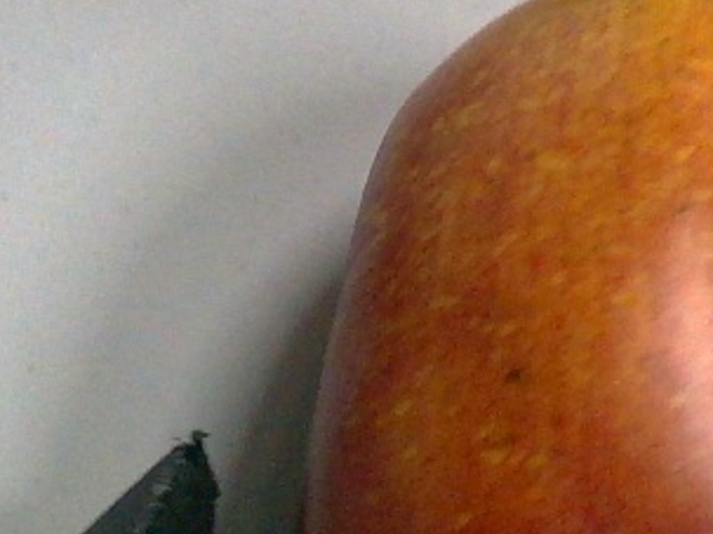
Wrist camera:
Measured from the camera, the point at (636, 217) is 67 mm away.
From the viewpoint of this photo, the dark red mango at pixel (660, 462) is 61 mm away.
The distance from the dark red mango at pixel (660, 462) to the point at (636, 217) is 18 mm.
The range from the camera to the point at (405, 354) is 71 mm.
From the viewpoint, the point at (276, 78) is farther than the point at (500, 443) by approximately 69 mm.
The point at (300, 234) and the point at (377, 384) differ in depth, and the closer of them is the point at (377, 384).
